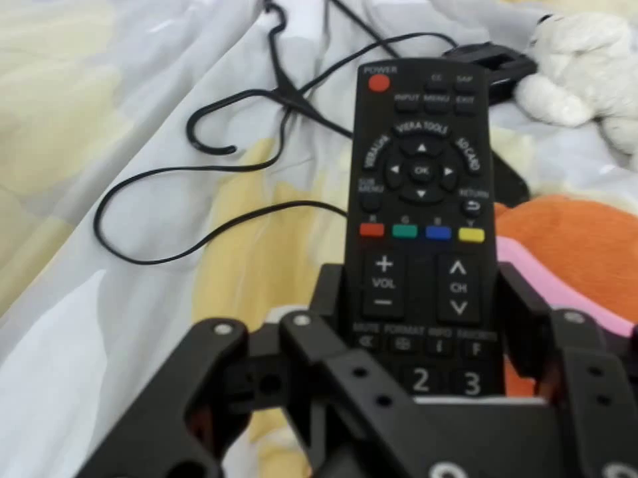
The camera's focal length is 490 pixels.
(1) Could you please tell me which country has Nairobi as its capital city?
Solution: Kenya
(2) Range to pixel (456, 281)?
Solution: 14.8 centimeters
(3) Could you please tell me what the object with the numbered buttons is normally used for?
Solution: Controlling a television
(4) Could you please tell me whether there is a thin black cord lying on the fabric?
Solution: Yes, a thin black cord is lying on the fabric.
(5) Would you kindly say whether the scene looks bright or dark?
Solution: The scene looks bright and well lit.
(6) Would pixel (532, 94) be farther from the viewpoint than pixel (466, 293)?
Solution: yes
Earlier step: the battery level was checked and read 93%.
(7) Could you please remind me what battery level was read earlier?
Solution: 93%
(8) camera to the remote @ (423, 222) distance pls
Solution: 15.7 centimeters
